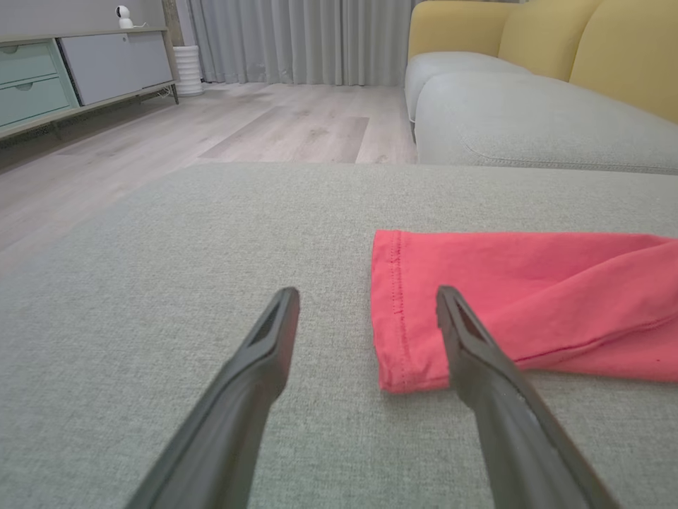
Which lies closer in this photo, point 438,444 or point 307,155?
point 438,444

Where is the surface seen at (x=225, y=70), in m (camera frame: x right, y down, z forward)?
(-1.105, -1.804, 3.514)

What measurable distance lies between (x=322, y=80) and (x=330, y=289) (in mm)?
3628

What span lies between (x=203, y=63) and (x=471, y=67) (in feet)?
9.737

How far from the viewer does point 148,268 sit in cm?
25.5

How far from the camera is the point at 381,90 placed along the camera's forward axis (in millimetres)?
3161

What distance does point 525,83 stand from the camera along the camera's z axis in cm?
103.6

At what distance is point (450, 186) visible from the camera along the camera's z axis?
0.346 metres

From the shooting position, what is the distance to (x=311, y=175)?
0.399 meters

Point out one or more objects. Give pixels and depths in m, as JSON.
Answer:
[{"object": "low cabinet", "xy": [20, 78], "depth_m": 1.534}]

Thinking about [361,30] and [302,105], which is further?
[361,30]

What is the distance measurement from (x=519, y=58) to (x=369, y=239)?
7.280 ft

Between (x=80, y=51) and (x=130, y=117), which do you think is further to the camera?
(x=130, y=117)

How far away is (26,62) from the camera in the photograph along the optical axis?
1.551 m

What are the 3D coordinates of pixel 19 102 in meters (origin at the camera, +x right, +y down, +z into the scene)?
(-1.374, -0.656, 1.542)

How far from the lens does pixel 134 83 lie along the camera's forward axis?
2225 millimetres

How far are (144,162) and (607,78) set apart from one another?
5.980ft

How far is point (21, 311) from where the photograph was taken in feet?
0.745
